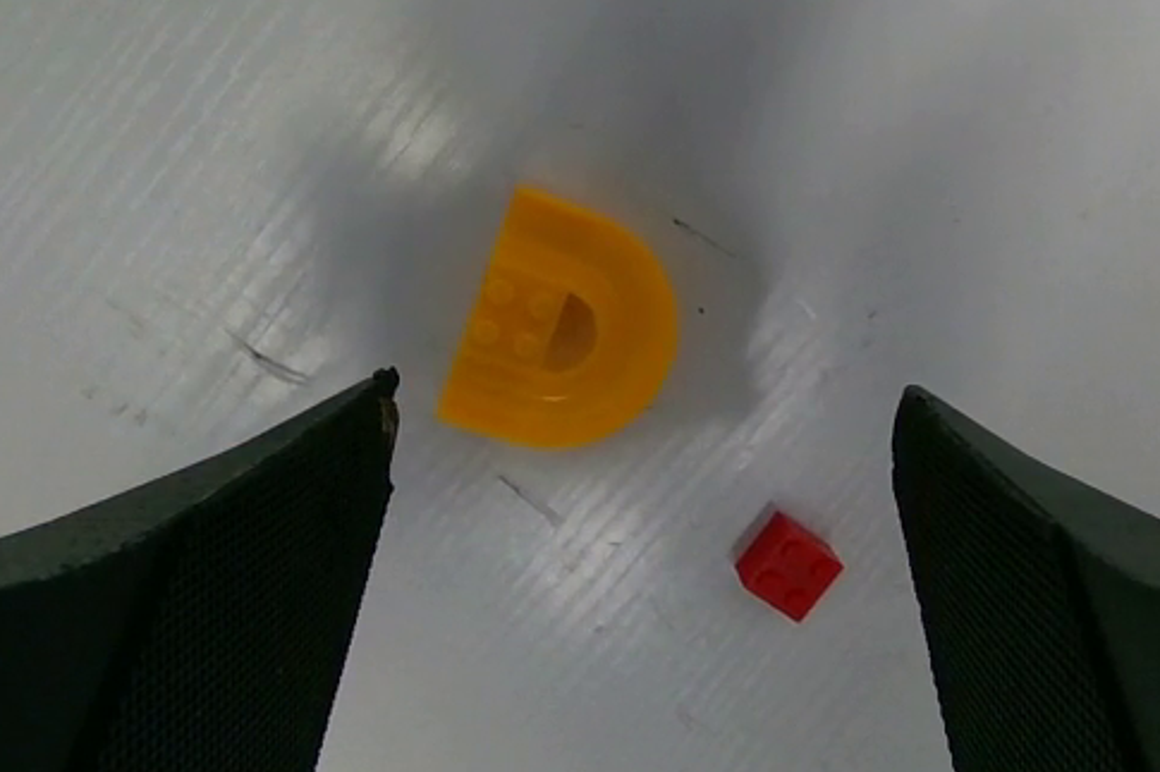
Question: If columns are counted from the image's right edge, is the small red lego located at column 788, row 565's column number minus the orange curved lego located at column 558, row 316's positive or negative?
Answer: negative

Question: If the arm on the image's right takes whichever of the two is further right, which does it take, the small red lego located at column 788, row 565 or the orange curved lego located at column 558, row 316?
Answer: the small red lego

Question: If a level laser beam moves downward across the image from its top, which of the small red lego located at column 788, row 565 or the orange curved lego located at column 558, row 316 does it cross first?
Answer: the orange curved lego

